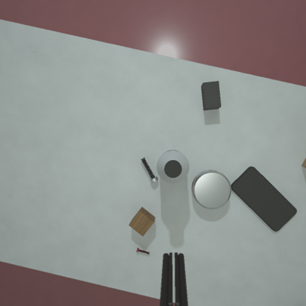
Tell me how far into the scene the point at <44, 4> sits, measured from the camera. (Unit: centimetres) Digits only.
132.5
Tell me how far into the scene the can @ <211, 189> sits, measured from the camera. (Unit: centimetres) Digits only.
51.1
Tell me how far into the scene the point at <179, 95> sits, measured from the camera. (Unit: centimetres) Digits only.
54.6
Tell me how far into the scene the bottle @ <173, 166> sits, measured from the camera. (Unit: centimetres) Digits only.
40.1
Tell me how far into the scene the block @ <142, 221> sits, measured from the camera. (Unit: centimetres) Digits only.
51.9
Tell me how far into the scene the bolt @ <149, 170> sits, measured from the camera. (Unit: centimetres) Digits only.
54.1
